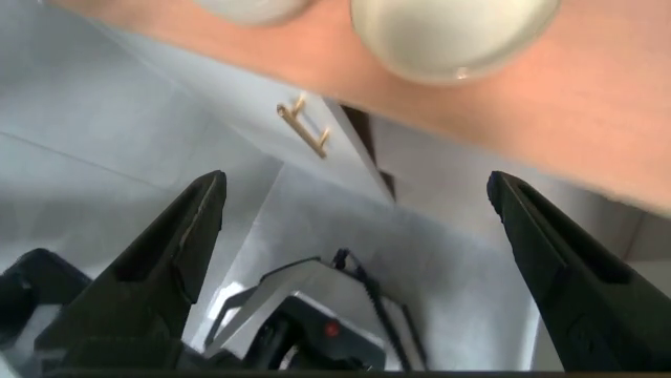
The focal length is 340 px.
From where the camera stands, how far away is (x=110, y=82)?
1.744 feet

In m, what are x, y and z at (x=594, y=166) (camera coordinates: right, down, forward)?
(0.153, -0.013, 0.198)

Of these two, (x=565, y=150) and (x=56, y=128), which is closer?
(x=565, y=150)

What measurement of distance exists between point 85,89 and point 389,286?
2.670 ft

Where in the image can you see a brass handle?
(304, 124)

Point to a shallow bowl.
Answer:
(451,30)

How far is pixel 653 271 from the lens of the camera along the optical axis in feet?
1.280

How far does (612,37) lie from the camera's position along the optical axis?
22.1 cm

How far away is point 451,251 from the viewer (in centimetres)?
91.8

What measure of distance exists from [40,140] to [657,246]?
0.837m

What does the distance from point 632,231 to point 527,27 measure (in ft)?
1.369

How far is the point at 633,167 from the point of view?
19.3 centimetres

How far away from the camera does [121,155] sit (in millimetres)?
601

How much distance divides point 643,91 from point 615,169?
2.16 inches

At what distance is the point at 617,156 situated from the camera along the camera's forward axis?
19.7 centimetres

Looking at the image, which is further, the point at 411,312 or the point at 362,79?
the point at 411,312

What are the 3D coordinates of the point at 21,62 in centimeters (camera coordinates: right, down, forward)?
(-40.4, -16.3, 43.9)

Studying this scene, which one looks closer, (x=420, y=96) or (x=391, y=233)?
(x=420, y=96)

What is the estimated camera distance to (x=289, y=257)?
107.4cm
